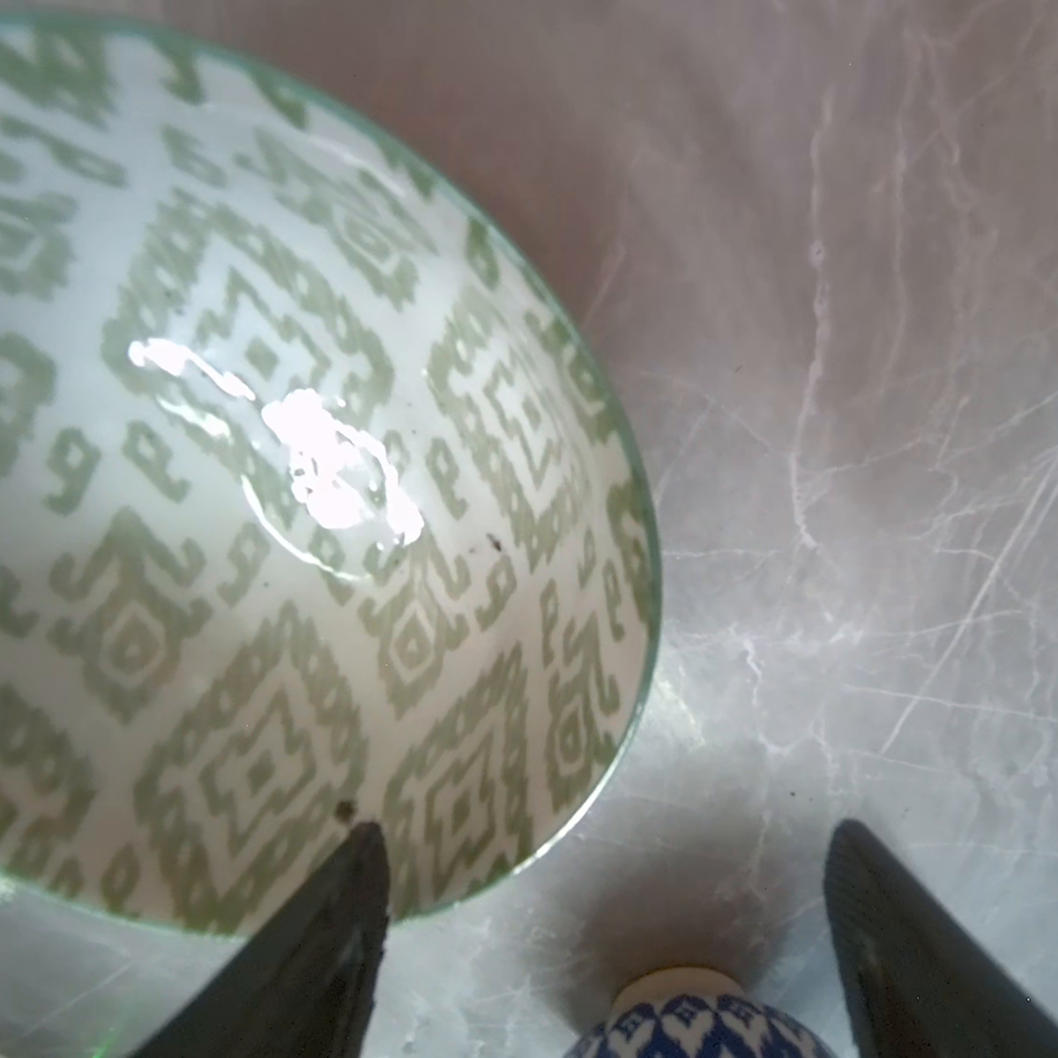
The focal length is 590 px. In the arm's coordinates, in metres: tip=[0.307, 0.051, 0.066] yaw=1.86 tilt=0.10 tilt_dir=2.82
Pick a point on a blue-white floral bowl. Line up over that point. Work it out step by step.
Blue-white floral bowl: pixel (681, 1011)
Going straight down, the gripper lands at: (591, 643)
Offset right in the picture ~ 0.026 m
Offset up in the picture ~ -0.104 m
Picture right, in the arm's axes = (cos(yaw), sin(yaw)) = (cos(1.86), sin(1.86)) = (-0.285, 0.958)
Picture up, in the arm's axes = (-sin(yaw), cos(yaw)) = (-0.958, -0.285)
Move = offset right * picture right + offset up * picture up = 0.026 * (-0.285, 0.958) + (-0.104) * (-0.958, -0.285) = (0.092, 0.055) m
Goal = tip + move = (0.307, 0.051) + (0.092, 0.055) = (0.399, 0.106) m
Length of the move = sqrt(0.092**2 + 0.055**2) = 0.107 m
Lined up before the move (within 0.02 m)? 0.107 >= 0.02, so no
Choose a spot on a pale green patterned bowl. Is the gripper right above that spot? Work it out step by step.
Pale green patterned bowl: pixel (223, 575)
Going straight down, the gripper lands at: (591, 643)
Offset right in the picture ~ -0.069 m
Offset up in the picture ~ 0.031 m
Picture right, in the arm's axes = (cos(yaw), sin(yaw)) = (cos(1.86), sin(1.86)) = (-0.285, 0.958)
Picture up, in the arm's axes = (-sin(yaw), cos(yaw)) = (-0.958, -0.285)
Move = offset right * picture right + offset up * picture up = -0.069 * (-0.285, 0.958) + 0.031 * (-0.958, -0.285) = (-0.010, -0.075) m
Goal = tip + move = (0.307, 0.051) + (-0.010, -0.075) = (0.297, -0.024) m
Length of the move = sqrt((-0.010)**2 + (-0.075)**2) = 0.076 m
Lined up (within 0.02 m)? 0.076 >= 0.02, so no
